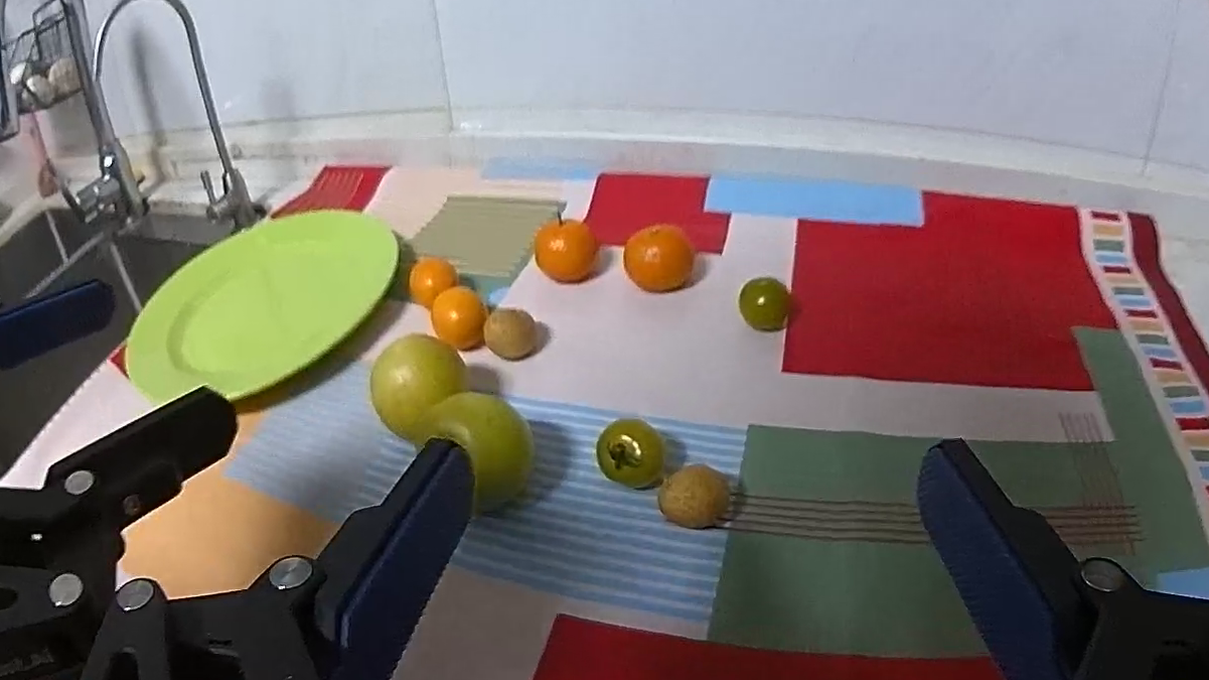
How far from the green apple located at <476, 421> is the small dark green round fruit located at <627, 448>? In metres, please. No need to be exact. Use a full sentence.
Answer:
The small dark green round fruit located at <627, 448> and the green apple located at <476, 421> are 0.06 m apart.
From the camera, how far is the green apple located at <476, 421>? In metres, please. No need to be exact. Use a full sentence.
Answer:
The green apple located at <476, 421> sits 0.23 m from the camera.
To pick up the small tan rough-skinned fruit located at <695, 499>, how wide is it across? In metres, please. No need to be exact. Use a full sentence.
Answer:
The small tan rough-skinned fruit located at <695, 499> is roughly 0.03 m across.
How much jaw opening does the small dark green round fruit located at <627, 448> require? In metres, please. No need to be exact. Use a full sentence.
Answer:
Edge to edge, the small dark green round fruit located at <627, 448> spans 0.03 m.
